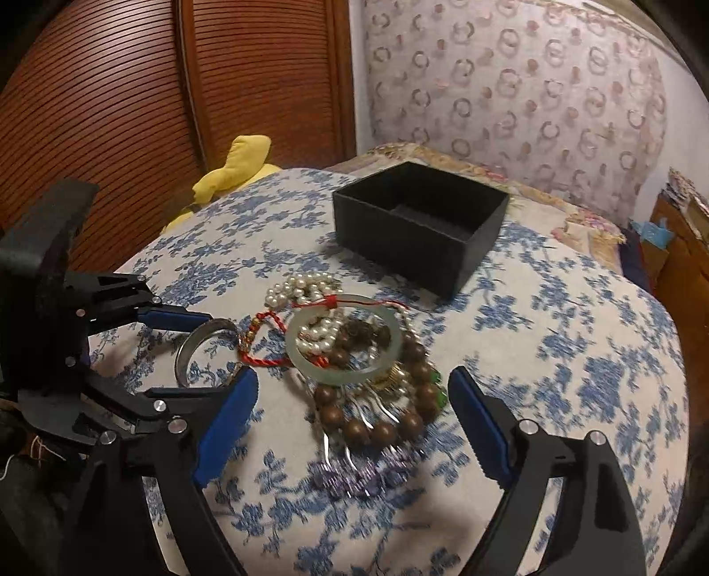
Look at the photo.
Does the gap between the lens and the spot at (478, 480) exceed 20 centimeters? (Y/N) N
